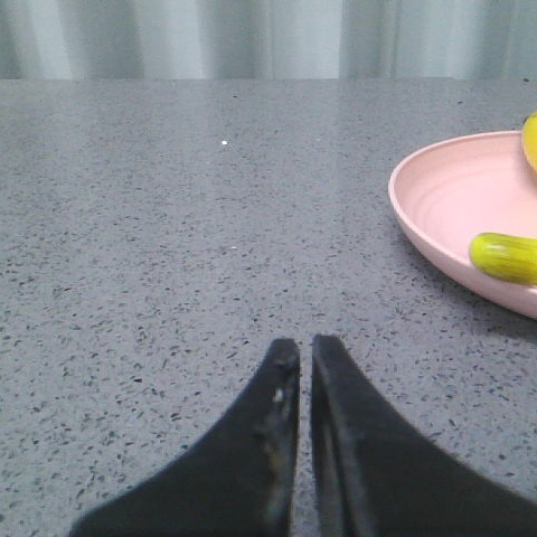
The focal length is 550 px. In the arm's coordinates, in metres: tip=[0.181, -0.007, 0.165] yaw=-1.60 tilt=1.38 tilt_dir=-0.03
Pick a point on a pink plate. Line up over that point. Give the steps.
Pink plate: pixel (463, 187)
Going straight down, the gripper lands: below the image
Offset right in the image ≈ 0.100 m
Offset up in the image ≈ 0.220 m
Image right, in the arm's axes = (cos(yaw), sin(yaw)) = (cos(-1.60), sin(-1.60)) = (-0.029, -1.000)
Image up, in the arm's axes = (-sin(yaw), cos(yaw)) = (1.000, -0.029)
Move = offset right · image right + offset up · image up = 0.100 · (-0.029, -1.000) + 0.220 · (1.000, -0.029) = (0.217, -0.106) m
Target = tip + move = (0.181, -0.007) + (0.217, -0.106) = (0.398, -0.113) m
Distance to move = √(0.217² + (-0.106)²) = 0.242 m
Lined up before moving (within 0.02 m)? 0.242 ≥ 0.02, so no
